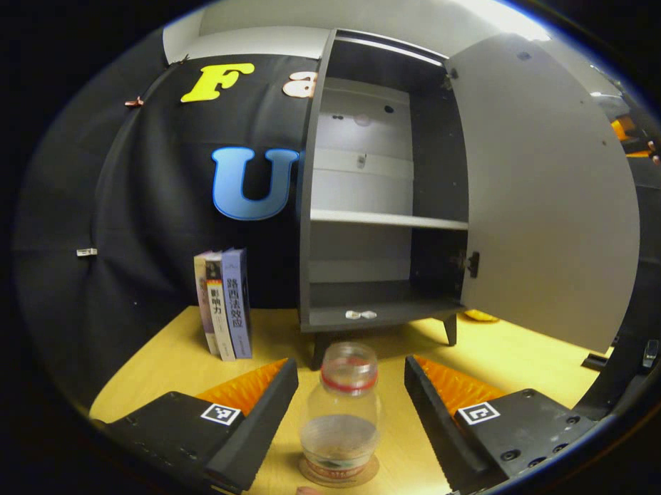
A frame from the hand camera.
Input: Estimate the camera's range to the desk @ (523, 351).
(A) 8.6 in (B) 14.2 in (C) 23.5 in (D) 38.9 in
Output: (B)
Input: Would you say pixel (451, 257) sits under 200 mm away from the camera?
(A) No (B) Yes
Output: (A)
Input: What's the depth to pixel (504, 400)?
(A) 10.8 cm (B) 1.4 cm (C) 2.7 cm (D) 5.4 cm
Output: (D)
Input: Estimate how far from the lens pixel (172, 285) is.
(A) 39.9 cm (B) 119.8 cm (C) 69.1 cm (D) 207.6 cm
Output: (C)
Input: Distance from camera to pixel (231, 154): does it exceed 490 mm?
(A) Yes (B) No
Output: (A)
